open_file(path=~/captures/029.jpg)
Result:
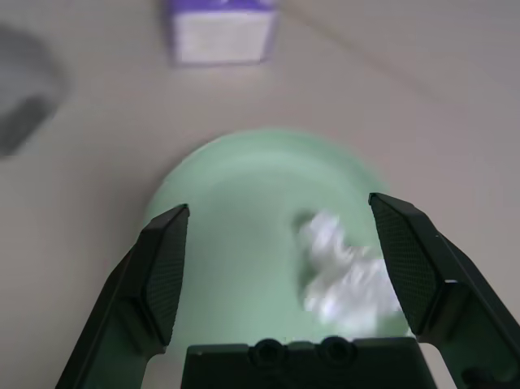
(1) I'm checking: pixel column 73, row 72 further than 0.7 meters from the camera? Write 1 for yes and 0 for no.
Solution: 0
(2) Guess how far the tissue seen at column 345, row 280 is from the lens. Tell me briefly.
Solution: Roughly 0.236 meters.
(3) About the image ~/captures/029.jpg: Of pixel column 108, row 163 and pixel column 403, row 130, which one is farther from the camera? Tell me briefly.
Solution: Pixel column 403, row 130 is deeper.
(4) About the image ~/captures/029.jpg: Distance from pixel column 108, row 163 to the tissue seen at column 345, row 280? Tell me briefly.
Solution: They're about 0.204 meters apart.
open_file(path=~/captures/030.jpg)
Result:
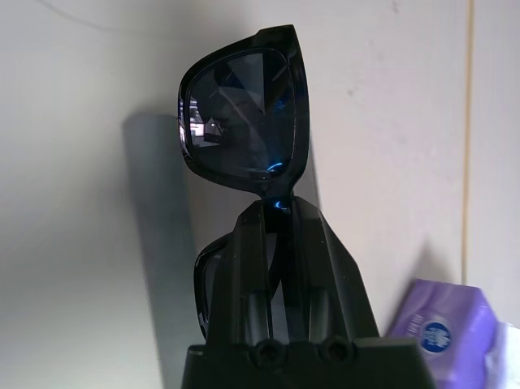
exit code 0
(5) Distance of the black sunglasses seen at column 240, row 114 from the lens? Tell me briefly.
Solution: Close to 0.130 meters.
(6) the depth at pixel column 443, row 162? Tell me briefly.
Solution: Maybe 0.332 meters.
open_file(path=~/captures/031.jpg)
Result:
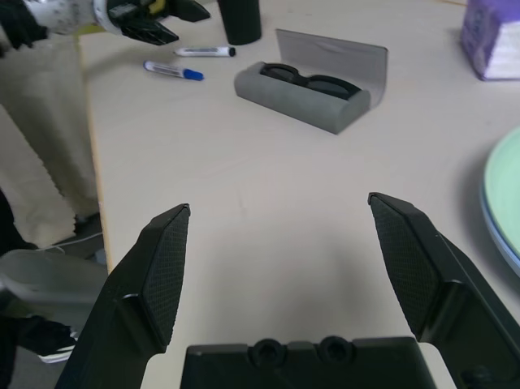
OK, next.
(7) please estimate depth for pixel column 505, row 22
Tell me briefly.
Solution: Roughly 0.294 meters.
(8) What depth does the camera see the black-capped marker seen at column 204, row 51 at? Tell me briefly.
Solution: Depth: 0.493 meters.
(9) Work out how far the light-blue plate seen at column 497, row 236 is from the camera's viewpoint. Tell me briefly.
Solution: Looks like 0.181 meters.
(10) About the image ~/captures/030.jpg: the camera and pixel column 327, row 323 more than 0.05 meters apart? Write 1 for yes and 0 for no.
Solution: 1
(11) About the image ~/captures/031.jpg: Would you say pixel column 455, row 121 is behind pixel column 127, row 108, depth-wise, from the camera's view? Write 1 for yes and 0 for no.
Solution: 0
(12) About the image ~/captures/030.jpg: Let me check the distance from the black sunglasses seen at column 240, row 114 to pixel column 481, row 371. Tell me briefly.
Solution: 0.249 meters or so.
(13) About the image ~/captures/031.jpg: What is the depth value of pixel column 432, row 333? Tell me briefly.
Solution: Its depth is about 0.084 meters.
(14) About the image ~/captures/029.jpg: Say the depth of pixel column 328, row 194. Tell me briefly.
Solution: About 0.267 meters from the camera.
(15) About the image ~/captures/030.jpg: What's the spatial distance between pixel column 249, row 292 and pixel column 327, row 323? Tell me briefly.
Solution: Around 0.022 meters.
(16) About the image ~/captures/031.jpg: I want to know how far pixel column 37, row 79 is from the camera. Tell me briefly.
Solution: Close to 1.001 meters.
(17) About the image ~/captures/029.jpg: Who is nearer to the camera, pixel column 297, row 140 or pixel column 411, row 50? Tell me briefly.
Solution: Going with pixel column 297, row 140.
